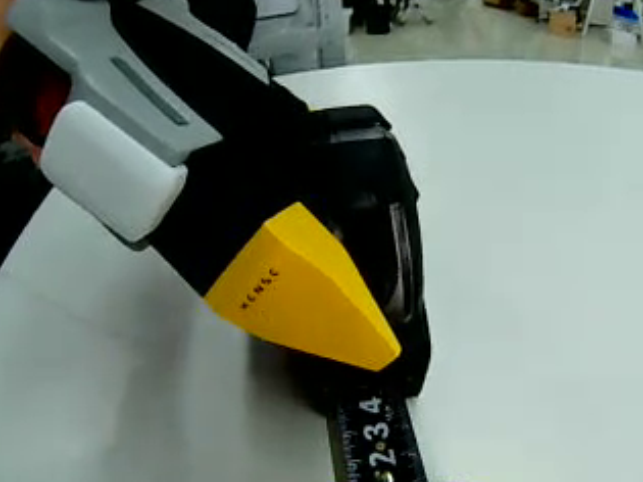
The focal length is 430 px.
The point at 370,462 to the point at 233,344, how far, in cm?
9.1 centimeters
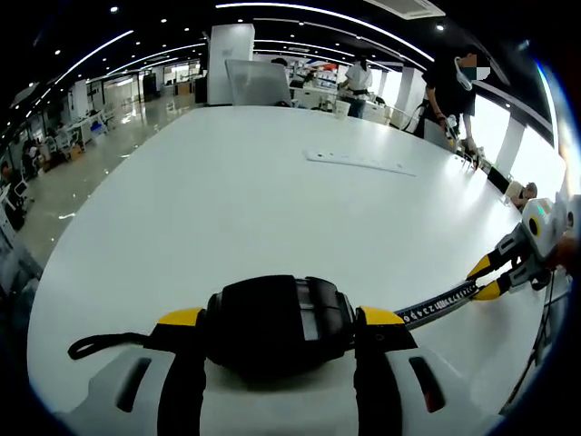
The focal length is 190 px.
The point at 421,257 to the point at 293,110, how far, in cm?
86.6 centimeters
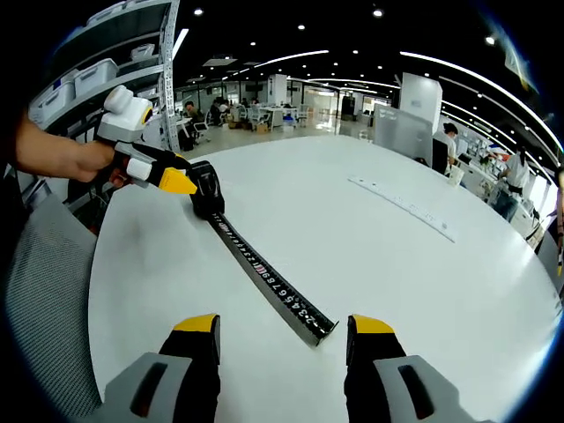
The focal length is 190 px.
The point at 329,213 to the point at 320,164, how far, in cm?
25.4 centimeters
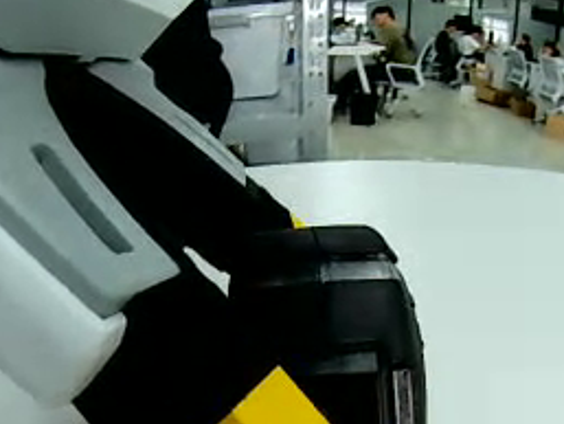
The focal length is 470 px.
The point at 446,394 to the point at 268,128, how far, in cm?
96.7 centimeters
